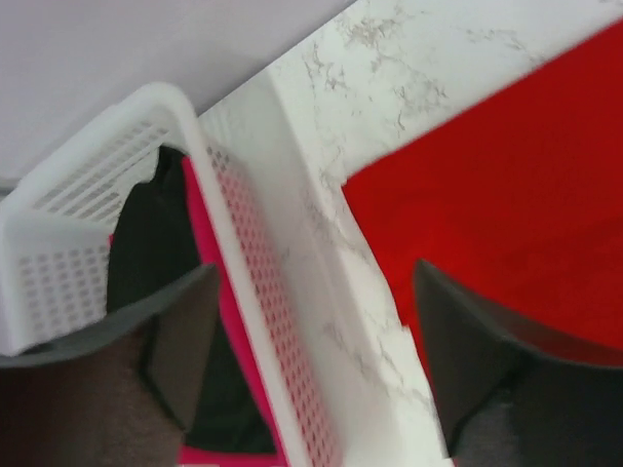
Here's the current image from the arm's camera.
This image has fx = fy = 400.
Q1. If this photo were placed immediately to the left of another photo, would the basket located at (52, 226) be closer to the join than to this photo's outer edge?
A1. No.

Q2. If someone blew on the red cloth located at (517, 197) from the side facing the middle of the photo, which way would it drift in the image, right or left?
A2. Right.

